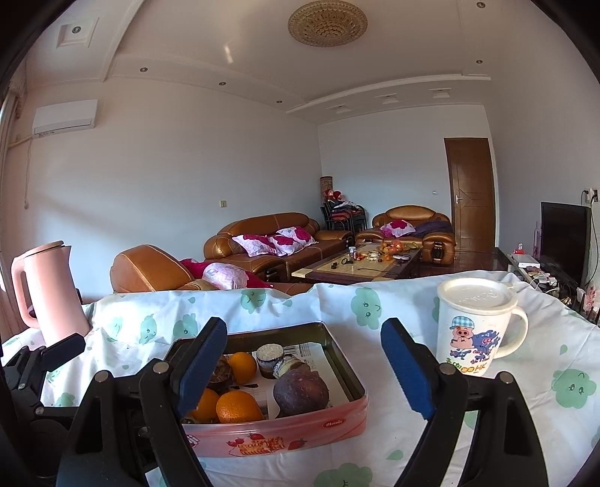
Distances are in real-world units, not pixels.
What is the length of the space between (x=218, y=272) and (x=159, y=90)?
252.3 centimetres

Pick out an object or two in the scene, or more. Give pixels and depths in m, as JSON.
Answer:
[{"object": "tin", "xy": [284, 430], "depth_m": 0.136}]

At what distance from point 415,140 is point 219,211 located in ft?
11.814

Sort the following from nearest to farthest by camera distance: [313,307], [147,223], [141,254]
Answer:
[313,307], [141,254], [147,223]

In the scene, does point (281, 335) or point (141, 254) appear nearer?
point (281, 335)

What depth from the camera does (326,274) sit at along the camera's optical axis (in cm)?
165.9

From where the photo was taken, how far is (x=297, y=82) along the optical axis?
275.6 centimetres

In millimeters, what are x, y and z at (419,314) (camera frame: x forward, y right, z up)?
(286, 164, -80)

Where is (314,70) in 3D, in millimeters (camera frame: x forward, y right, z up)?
(2436, 165, 2630)

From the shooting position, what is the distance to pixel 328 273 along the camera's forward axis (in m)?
1.673

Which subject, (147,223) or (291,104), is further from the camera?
(291,104)

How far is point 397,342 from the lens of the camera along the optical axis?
9.3cm

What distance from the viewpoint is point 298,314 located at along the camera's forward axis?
0.317 metres

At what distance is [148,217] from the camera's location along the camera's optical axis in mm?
2053

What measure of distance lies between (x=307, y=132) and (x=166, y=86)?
2.996 m

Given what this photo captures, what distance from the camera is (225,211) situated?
2895 millimetres

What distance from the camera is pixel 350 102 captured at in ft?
11.042

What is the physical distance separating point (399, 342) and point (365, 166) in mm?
4609
